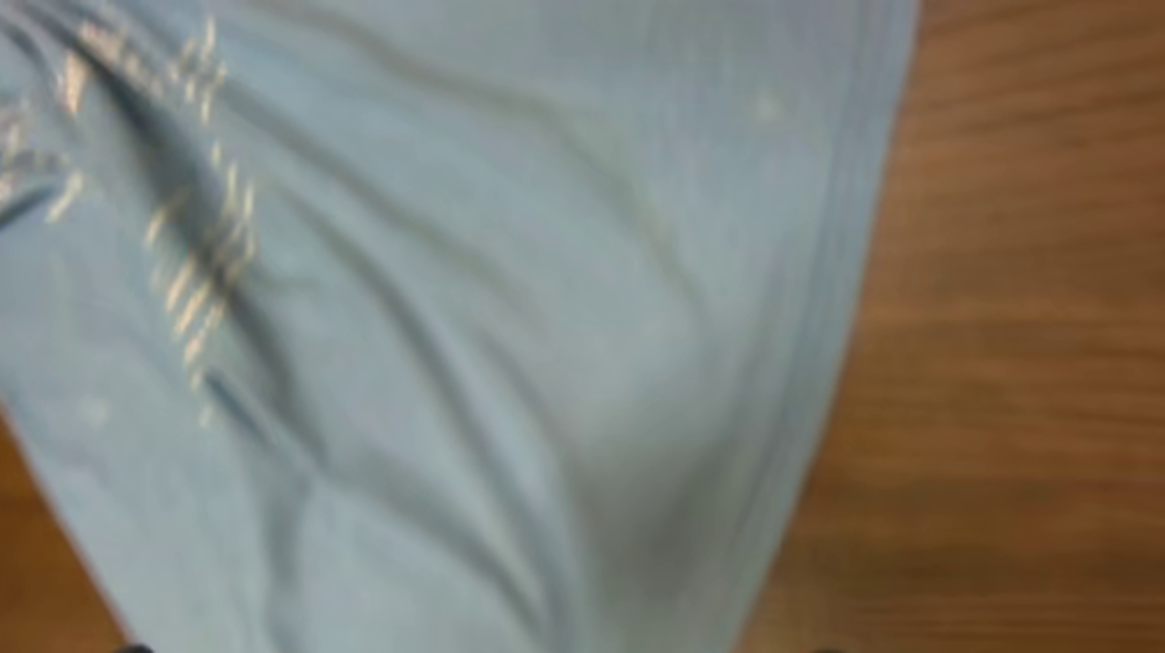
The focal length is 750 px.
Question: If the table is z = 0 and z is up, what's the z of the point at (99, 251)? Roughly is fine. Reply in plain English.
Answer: Relative to the table, the height of the point at (99, 251) is 0 mm.

